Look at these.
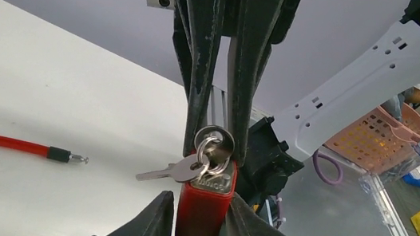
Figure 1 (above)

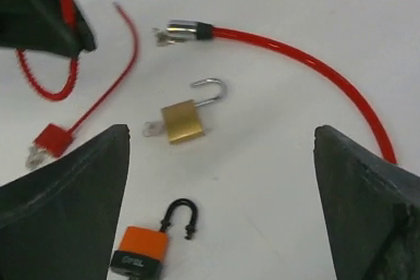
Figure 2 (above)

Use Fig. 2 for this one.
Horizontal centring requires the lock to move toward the right.
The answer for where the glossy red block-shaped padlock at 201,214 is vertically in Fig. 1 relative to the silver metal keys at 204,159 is down.
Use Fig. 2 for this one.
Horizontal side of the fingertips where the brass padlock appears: left
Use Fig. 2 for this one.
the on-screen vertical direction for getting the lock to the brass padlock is up
